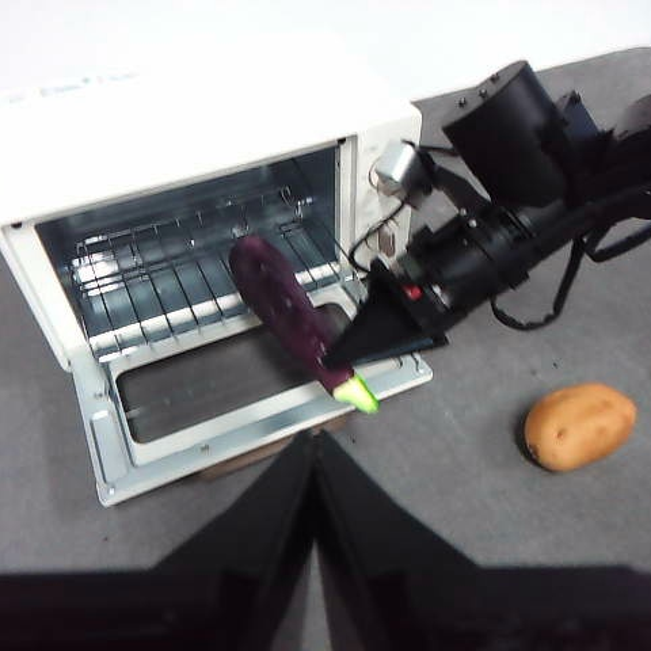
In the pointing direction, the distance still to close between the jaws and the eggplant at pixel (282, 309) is 0.37 metres.
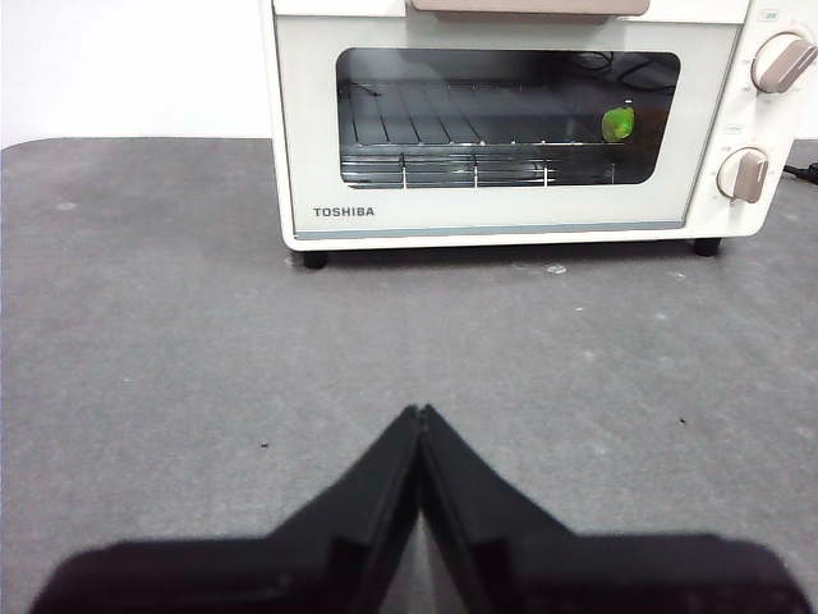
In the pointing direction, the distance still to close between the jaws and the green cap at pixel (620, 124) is 0.31 metres.
